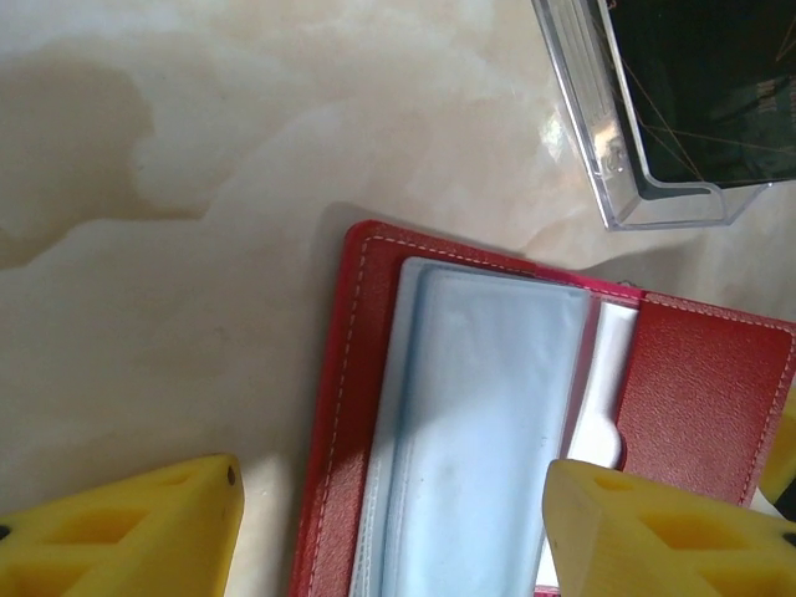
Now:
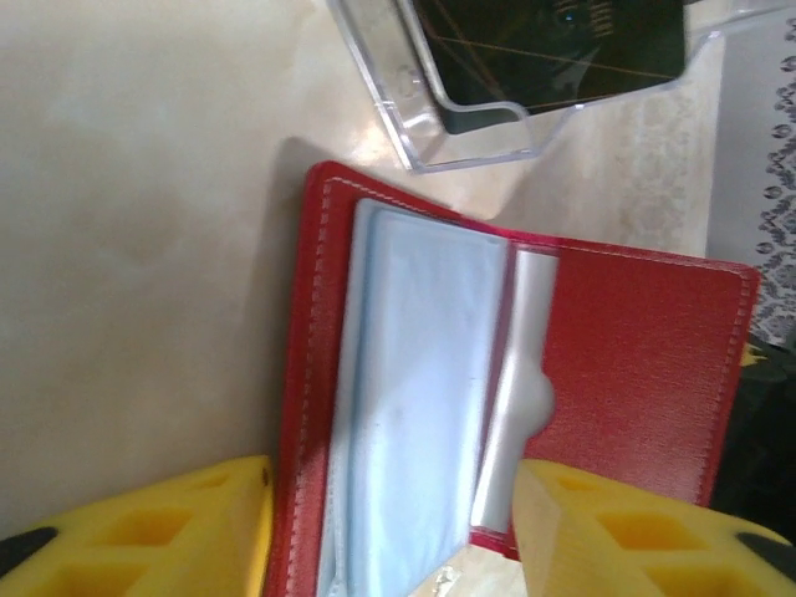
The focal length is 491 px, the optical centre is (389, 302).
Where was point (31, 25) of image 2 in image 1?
[403, 138]
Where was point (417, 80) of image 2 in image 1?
[625, 159]
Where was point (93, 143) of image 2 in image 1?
[419, 207]
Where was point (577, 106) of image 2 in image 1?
[770, 184]
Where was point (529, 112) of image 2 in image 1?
[723, 188]
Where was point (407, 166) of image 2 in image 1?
[605, 223]
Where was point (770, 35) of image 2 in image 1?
out of view
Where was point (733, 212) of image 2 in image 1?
out of view
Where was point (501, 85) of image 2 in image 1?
[701, 169]
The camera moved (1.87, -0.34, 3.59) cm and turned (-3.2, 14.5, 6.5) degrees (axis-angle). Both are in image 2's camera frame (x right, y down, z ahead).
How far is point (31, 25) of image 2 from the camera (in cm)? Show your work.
Match in image 1: (403, 138)
Lens distortion: small
Without the rotation = (403, 138) rotated by (3.2, -14.5, -6.5) degrees = (254, 108)
Disparity in x = 254 - 31 = 223 px
Pixels from centre = 254 - 389 = -135 px
Depth = (focal length · move right - pixels from centre · move ahead) / disparity = (491 · 1.87 - (-135) · 3.59) / 223 = (918.17 - (-484.65)) / 223 = 1402.82 / 223 = 6.3 cm
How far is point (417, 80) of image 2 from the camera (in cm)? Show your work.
Match in image 1: (625, 159)
Lens distortion: small
Without the rotation = (625, 159) rotated by (3.2, -14.5, -6.5) degrees = (471, 124)
Disparity in x = 471 - 417 = 54 px
Pixels from centre = 471 - 389 = 82 px
Depth = (focal length · move right - pixels from centre · move ahead) / disparity = (491 · 1.87 - 82 · 3.59) / 54 = (918.17 - 294.38) / 54 = 623.79 / 54 = 11.6 cm
